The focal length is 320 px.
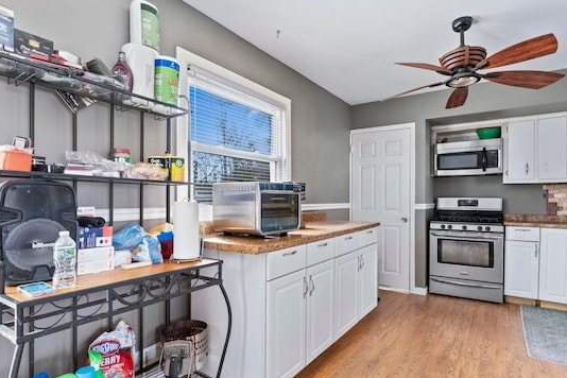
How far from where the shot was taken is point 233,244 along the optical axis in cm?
183

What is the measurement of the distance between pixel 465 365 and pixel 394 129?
2857 mm

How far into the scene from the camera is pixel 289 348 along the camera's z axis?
193 centimetres

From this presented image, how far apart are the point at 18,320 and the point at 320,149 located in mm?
3163

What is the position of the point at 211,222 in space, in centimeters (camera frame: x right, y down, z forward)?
(-51, 25, 233)

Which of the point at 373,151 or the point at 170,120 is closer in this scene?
the point at 170,120

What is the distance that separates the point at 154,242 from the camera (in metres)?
1.70

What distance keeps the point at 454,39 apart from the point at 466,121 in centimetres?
170

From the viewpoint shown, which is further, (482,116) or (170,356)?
(482,116)

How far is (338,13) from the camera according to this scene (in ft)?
7.65

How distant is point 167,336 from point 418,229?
10.4 feet

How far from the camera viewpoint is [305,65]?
3223 millimetres

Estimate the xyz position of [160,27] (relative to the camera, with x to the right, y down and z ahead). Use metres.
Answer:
(-0.77, -1.02, 2.12)

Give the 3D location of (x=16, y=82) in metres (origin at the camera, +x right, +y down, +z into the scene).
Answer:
(-1.17, -0.47, 1.50)

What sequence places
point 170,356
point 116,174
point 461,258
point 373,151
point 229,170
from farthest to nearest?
point 373,151 > point 461,258 > point 229,170 > point 170,356 > point 116,174

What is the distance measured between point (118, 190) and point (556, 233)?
4060 millimetres

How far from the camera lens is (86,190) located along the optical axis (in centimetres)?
172

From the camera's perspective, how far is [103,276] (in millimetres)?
1399

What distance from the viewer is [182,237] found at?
5.56 ft

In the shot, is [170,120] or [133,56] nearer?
[133,56]

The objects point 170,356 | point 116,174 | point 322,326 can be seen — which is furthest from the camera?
point 322,326

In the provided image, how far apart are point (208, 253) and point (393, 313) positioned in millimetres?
2220

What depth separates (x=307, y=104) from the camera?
11.7 feet
